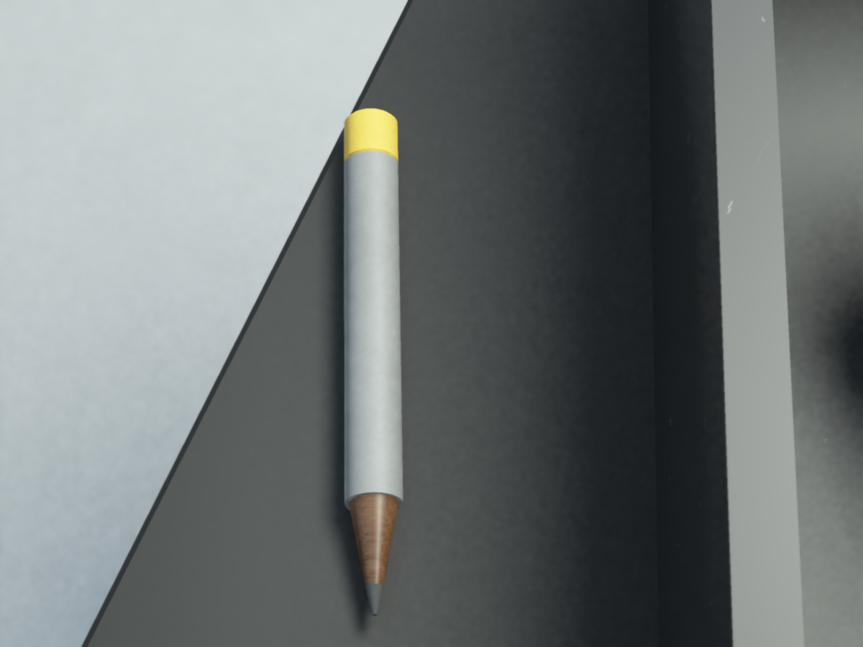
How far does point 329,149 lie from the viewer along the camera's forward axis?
1459mm

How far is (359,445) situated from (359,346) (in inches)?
1.12

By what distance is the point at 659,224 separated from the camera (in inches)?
22.82

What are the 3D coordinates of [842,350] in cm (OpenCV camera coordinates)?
(11.1, 0.7, 58.0)

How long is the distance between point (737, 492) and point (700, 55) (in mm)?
121

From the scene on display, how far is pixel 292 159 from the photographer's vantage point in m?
1.455

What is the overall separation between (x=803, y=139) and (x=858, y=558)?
0.127 m

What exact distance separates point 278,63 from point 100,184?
0.153 meters

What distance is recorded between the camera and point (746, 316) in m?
0.452

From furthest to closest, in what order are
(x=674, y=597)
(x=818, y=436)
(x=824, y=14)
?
(x=824, y=14)
(x=818, y=436)
(x=674, y=597)

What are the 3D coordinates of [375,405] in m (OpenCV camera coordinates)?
(-0.015, 0.021, 0.557)

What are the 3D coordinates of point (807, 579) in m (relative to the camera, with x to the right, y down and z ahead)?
(0.096, 0.065, 0.550)

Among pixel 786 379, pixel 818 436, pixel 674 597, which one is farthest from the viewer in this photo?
pixel 818 436

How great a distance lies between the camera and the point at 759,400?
443mm

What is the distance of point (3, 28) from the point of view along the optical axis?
59.01 inches

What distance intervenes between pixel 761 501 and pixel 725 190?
0.239 ft

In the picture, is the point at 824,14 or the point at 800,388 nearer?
the point at 800,388

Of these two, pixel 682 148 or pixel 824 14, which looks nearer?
pixel 682 148

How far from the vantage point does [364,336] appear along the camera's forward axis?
56.6 cm

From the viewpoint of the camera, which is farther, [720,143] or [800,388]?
[800,388]

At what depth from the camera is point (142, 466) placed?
1.349 metres

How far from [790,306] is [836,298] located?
13mm

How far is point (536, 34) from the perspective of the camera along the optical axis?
629mm
